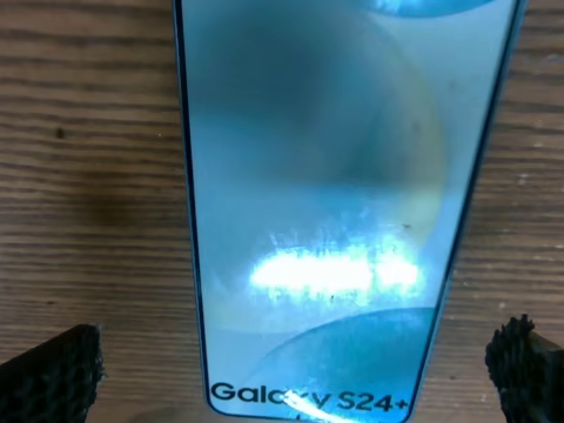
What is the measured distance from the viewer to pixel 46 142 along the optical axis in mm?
108

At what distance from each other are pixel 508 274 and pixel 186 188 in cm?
10.3

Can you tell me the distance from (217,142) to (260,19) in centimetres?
3.1

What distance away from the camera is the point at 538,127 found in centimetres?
9.9

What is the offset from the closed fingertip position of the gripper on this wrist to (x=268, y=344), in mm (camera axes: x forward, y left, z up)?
(30, 4, -10)

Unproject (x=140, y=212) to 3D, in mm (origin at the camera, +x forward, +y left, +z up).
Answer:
(116, 43, 0)

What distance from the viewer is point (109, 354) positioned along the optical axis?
0.143 metres

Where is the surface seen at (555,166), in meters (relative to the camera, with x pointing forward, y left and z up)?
(0.103, -0.075, 0.012)

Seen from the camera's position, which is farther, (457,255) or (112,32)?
(457,255)

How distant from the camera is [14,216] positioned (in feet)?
0.392

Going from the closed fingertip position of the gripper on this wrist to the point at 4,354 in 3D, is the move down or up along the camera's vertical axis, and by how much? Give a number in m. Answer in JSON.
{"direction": "down", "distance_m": 0.021}

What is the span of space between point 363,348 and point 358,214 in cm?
4.8

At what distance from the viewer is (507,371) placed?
84 millimetres

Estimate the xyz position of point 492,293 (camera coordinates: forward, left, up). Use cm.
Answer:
(12.2, -6.8, -2.6)

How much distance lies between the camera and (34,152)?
0.110 metres

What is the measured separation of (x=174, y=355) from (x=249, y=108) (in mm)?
97

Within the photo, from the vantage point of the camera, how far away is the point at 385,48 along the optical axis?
0.280 feet

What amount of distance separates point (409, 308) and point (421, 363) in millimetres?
24

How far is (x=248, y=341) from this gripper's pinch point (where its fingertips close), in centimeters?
3.3

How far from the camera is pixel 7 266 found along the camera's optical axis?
0.128 metres

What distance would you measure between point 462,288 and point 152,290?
102 millimetres

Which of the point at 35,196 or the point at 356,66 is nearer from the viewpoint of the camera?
the point at 356,66

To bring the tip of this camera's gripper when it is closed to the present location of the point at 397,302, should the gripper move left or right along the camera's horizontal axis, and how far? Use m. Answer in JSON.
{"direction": "right", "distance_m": 0.035}

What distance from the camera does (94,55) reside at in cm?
9.7
